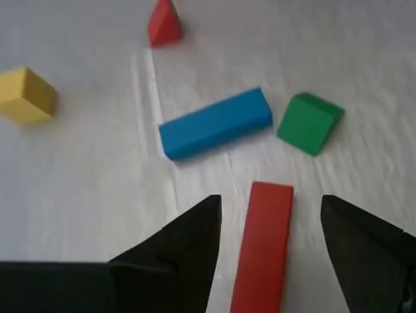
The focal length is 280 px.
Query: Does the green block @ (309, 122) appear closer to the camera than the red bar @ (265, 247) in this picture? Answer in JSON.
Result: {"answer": false}
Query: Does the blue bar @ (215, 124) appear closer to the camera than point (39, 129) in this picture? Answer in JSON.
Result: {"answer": true}
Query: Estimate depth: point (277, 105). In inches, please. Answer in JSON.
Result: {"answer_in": 7.8}
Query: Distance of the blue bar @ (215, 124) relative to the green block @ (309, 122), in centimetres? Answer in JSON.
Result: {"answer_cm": 6.0}
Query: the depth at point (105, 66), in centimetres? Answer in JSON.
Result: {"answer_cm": 25.7}
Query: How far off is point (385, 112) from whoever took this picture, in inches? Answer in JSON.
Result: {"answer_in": 6.9}
